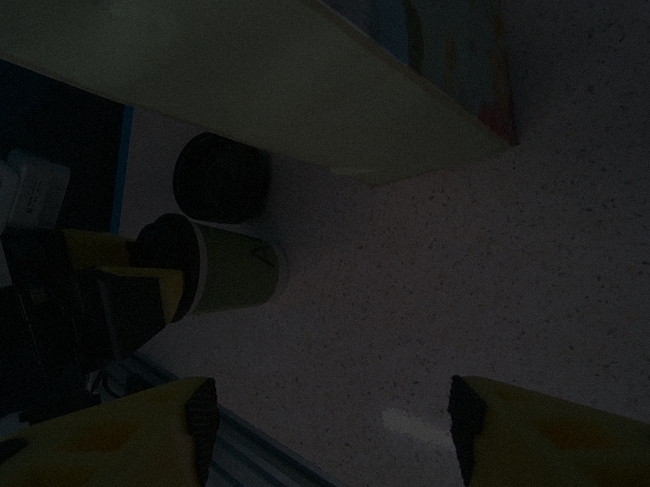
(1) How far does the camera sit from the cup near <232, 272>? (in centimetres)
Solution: That's 33.0 cm.
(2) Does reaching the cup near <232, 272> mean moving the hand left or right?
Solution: Easy: left.
